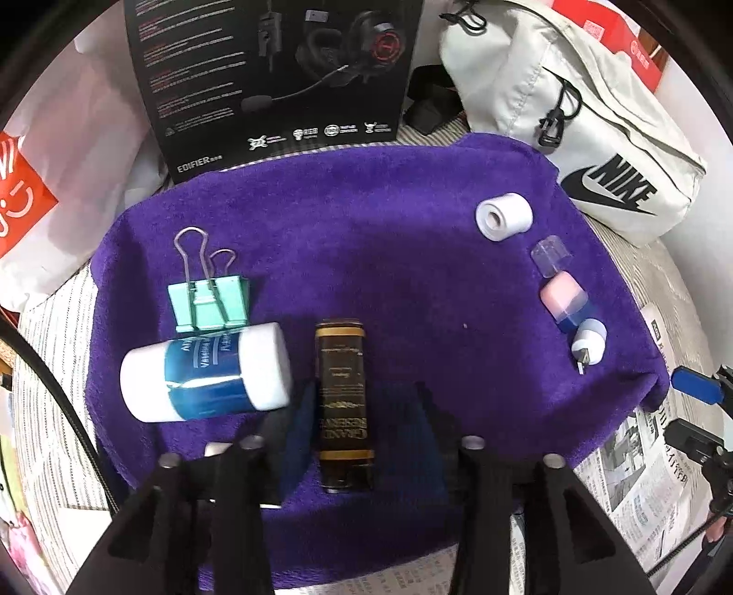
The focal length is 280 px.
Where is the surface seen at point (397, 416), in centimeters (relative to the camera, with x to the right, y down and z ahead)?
(1.6, 4.5, 12.2)

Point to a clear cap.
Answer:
(549, 254)

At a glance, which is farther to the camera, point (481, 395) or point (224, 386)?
point (481, 395)

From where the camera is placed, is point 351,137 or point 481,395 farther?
point 351,137

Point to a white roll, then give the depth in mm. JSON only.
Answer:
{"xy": [504, 216], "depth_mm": 155}

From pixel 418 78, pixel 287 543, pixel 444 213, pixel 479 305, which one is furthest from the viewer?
pixel 418 78

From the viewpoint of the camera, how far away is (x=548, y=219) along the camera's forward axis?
183 mm

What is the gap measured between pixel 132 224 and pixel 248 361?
0.13 metres

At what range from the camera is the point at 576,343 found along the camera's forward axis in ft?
0.45

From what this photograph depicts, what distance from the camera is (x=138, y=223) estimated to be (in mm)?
128

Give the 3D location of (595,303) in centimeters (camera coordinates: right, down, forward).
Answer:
(17.7, -1.1, 15.8)

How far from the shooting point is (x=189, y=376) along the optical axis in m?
0.09

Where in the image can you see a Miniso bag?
(27, 201)

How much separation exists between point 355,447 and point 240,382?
5.4cm

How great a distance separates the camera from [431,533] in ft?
0.32

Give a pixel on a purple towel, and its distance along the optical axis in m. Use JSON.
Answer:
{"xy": [390, 256], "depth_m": 0.161}

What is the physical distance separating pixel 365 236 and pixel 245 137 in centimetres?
13.4

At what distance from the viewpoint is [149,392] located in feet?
0.28

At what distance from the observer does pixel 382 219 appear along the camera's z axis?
0.17m

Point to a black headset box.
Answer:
(274, 77)

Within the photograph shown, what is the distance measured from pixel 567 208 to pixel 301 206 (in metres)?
0.20

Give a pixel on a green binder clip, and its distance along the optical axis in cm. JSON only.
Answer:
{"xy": [209, 304], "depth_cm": 12.5}

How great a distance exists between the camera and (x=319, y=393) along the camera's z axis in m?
0.12
